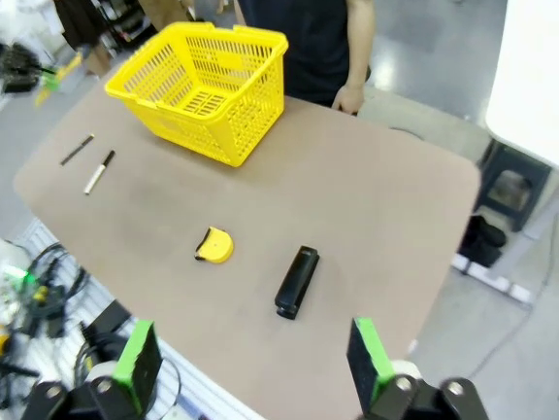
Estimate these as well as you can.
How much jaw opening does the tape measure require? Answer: Around 5.9cm, I'd say.
